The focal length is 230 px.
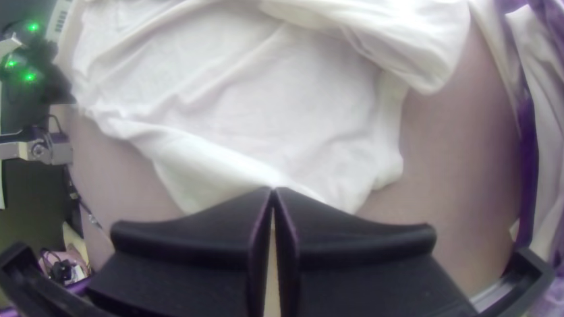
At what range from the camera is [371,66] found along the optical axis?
0.174 m

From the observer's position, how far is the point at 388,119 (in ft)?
0.581

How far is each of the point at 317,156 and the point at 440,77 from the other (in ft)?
0.382

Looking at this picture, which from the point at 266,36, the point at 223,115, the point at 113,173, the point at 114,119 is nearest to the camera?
the point at 266,36

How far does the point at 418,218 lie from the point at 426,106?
0.099m

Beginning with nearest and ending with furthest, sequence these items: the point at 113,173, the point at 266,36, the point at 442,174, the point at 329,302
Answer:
the point at 329,302
the point at 442,174
the point at 266,36
the point at 113,173

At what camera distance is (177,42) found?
0.232 meters

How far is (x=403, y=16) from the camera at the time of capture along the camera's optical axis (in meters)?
0.114

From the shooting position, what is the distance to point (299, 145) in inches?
7.94

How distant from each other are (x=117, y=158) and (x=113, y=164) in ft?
0.070

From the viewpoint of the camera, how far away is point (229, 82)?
0.689ft

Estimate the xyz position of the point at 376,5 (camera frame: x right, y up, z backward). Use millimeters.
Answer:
(65, 100, -120)

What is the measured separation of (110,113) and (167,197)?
0.165 meters

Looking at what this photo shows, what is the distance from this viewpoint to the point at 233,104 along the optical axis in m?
0.217

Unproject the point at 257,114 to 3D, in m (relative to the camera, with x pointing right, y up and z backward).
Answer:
(-0.023, 0.040, -0.213)

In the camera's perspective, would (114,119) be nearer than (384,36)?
No

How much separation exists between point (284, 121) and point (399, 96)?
0.340ft

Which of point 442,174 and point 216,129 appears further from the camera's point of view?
point 216,129

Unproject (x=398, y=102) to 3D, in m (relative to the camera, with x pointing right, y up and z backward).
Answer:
(0.098, 0.044, -0.172)

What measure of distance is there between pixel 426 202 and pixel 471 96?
0.103 m

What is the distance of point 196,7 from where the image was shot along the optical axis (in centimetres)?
21.3

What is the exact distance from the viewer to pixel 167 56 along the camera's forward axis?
23.9 centimetres

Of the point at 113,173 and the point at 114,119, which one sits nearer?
the point at 114,119
